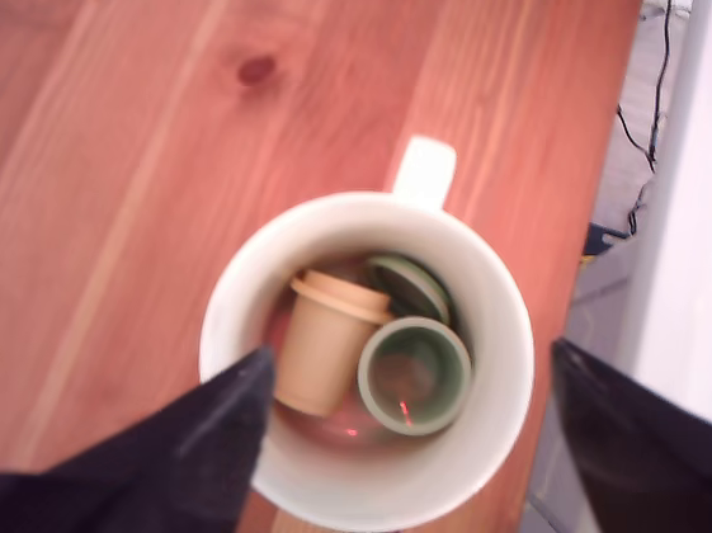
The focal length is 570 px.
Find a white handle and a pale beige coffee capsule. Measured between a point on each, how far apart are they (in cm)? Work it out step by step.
White handle: at (427, 168), depth ≈ 16.8 cm
Pale beige coffee capsule: at (336, 316), depth ≈ 18.2 cm
Difference across the image ≈ 5.4 cm
Depth difference = 18.2 - 16.8 = 1.4 cm
Total distance = √(difference across the image² + depth difference²) = √(5.4² + 1.4²) = 5.6 cm
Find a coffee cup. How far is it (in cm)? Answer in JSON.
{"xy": [387, 485], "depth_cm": 15.5}
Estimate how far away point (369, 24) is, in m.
0.246
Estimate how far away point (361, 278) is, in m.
0.204
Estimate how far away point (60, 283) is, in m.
0.212
